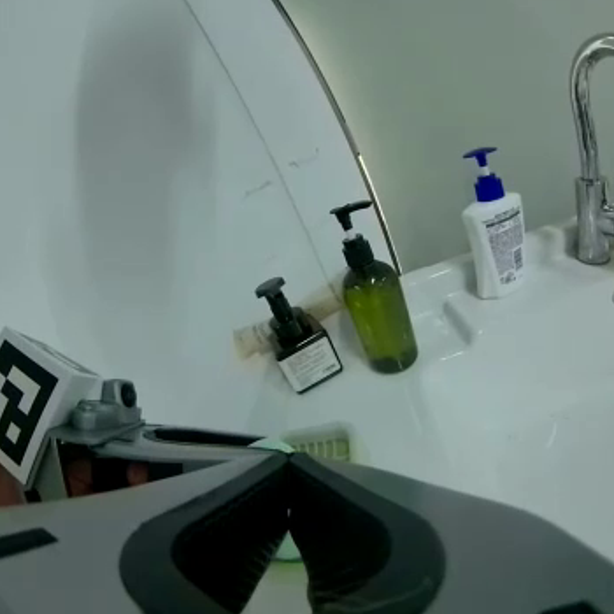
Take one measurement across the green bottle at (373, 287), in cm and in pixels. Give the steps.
True size ~ 5.4 cm
Endpoints: (345, 295), (399, 281)
Size in the image = sqrt((399 - 345)**2 + (295 - 281)**2) = 56 px
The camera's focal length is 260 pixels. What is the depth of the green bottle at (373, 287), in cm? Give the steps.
Depth = focal length * true size / size in the image = 260 * 5.4 / 56 = 25.1 cm
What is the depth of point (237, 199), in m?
0.329
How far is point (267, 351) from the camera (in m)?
0.387
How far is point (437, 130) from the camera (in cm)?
27.1
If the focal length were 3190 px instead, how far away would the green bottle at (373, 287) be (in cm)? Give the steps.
Depth = focal length * true size / size in the image = 3190 * 5.4 / 56 = 307.6 cm
